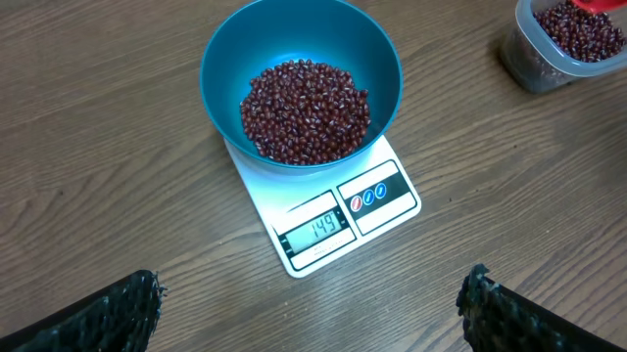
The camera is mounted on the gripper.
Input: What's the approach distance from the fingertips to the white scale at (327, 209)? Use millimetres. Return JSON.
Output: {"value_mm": 201}
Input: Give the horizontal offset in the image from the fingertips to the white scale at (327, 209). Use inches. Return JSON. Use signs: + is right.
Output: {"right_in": 0.5}
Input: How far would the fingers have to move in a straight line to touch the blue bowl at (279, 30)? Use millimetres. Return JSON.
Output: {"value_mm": 285}
